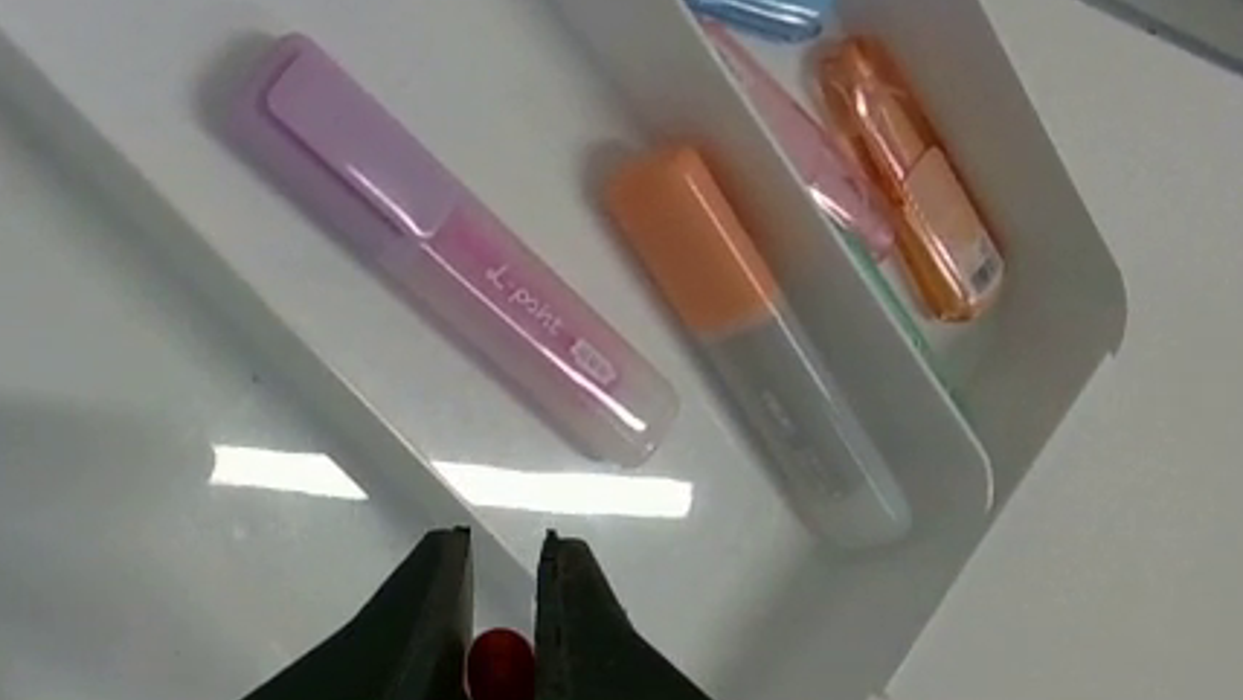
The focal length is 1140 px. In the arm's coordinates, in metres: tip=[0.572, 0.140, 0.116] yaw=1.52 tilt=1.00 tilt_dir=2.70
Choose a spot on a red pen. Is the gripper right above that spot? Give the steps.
Red pen: pixel (498, 672)
Where the gripper would land: (287, 525)
Error right in the image ≈ -0.011 m (measured in the arm's xy plane; from this camera angle, the point appears right of the landing spot)
Error up in the image ≈ -0.010 m
Image right, in the arm's axes = (cos(yaw), sin(yaw)) = (cos(1.52), sin(1.52)) = (0.051, 0.999)
Image up, in the arm's axes = (-sin(yaw), cos(yaw)) = (-0.999, 0.051)
Move = error right * image right + error up * image up = -0.011 * (0.051, 0.999) + (-0.010) * (-0.999, 0.051) = (0.009, -0.011) m
Target = tip + move = (0.572, 0.140) + (0.009, -0.011) = (0.581, 0.129) m
Length of the move = sqrt(0.009^2 + (-0.011)^2) = 0.014 m
Lined up (within 0.02 m)? 0.014 < 0.02, so yes
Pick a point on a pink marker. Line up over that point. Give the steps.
Pink marker: pixel (329, 143)
Where the gripper would land: (287, 525)
Error right in the image ≈ 0.002 m
Error up in the image ≈ 0.073 m
Image right, in the arm's axes = (cos(yaw), sin(yaw)) = (cos(1.52), sin(1.52)) = (0.051, 0.999)
Image up, in the arm's axes = (-sin(yaw), cos(yaw)) = (-0.999, 0.051)
Move = error right * image right + error up * image up = 0.002 * (0.051, 0.999) + 0.073 * (-0.999, 0.051) = (-0.073, 0.006) m
Target = tip + move = (0.572, 0.140) + (-0.073, 0.006) = (0.499, 0.146) m
Length of the move = sqrt((-0.073)^2 + 0.006^2) = 0.073 m
Lined up before the move (within 0.02 m)? 0.073 >= 0.02, so no
